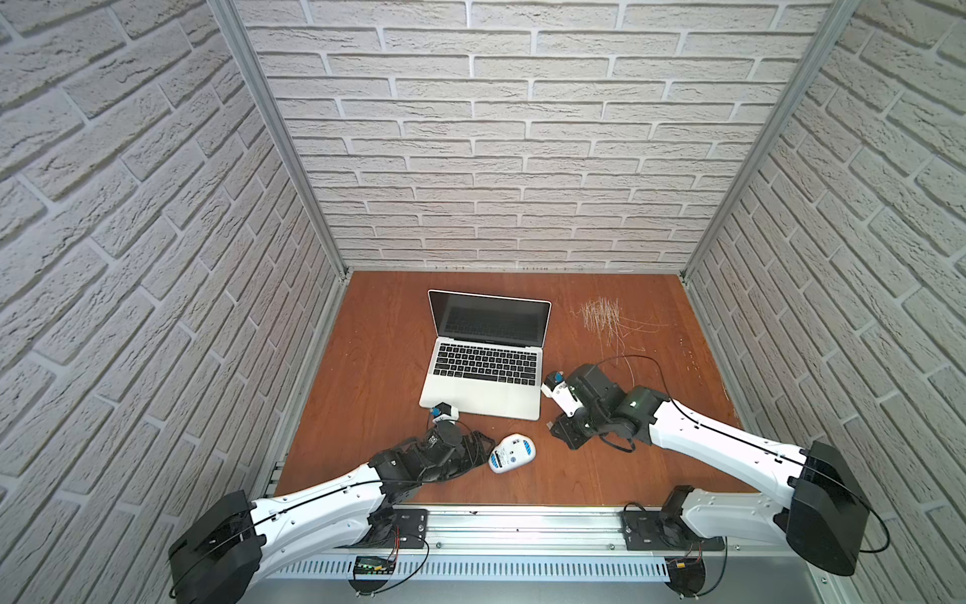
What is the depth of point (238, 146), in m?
0.77
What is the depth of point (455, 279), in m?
1.23
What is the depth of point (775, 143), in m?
0.89
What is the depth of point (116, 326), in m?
0.52
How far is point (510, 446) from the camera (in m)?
0.84
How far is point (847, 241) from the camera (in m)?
0.70
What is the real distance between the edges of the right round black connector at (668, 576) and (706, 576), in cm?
7.4
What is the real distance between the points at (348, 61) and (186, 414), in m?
0.77
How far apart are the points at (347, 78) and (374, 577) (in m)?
1.06
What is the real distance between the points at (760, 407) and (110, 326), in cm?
130.7
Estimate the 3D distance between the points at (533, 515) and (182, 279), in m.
0.82
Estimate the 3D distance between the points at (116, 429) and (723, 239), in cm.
140.6
